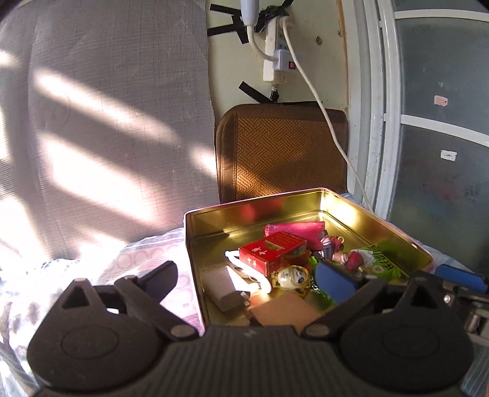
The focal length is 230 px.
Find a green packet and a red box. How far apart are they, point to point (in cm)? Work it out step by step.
Green packet: at (377, 265), depth ~ 29.4 cm
Red box: at (279, 250), depth ~ 30.9 cm
Gap in the image plane ~ 15.2 cm
Depth gap = 30.9 - 29.4 = 1.5 cm
Straight-line distance = sqrt(gap in the image plane**2 + depth gap**2) = sqrt(15.2**2 + 1.5**2) = 15.3 cm
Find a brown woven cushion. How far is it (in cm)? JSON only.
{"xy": [270, 149], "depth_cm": 45.0}
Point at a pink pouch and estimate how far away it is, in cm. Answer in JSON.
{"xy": [308, 231], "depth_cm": 36.6}
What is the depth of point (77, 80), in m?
0.253
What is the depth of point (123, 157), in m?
0.350
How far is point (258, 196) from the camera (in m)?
0.494
